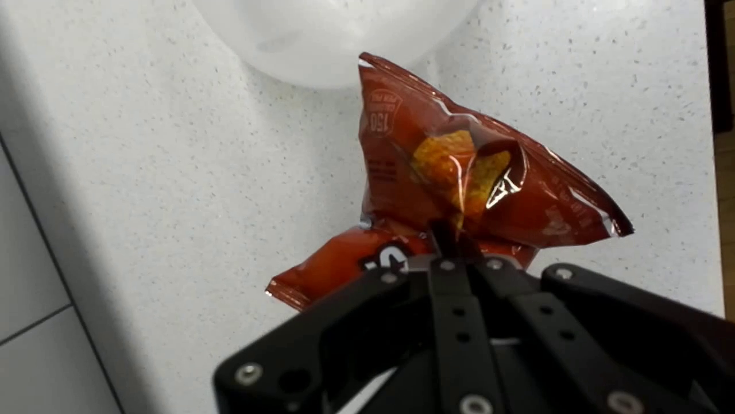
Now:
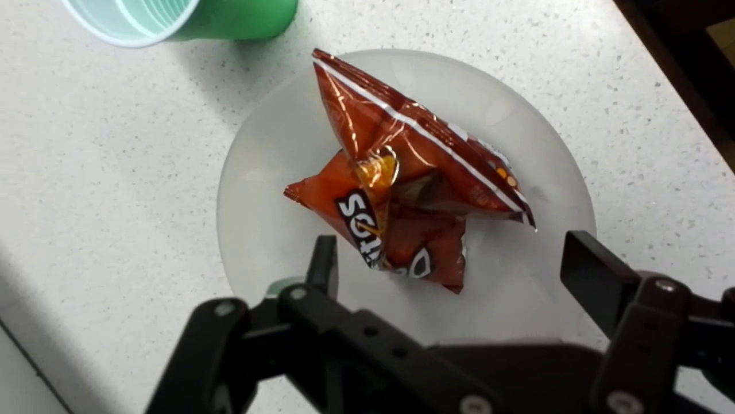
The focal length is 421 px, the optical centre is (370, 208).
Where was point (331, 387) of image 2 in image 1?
on the gripper
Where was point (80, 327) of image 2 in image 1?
out of view
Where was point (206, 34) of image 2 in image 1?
out of view
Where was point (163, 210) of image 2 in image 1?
out of view
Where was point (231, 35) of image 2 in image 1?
out of view
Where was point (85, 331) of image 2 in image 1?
out of view
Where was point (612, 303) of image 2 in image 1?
on the gripper
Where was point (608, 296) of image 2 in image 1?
on the gripper
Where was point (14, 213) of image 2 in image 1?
out of view
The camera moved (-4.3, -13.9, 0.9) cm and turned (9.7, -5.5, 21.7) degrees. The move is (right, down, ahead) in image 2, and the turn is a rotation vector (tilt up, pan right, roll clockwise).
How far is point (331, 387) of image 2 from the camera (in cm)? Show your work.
Match in image 1: it moves with the camera, so can't triangulate
Estimated depth ≈ 9.9 cm
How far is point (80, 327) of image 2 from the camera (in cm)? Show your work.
Match in image 1: out of view, so can't triangulate
Estimated depth ≈ 43.6 cm
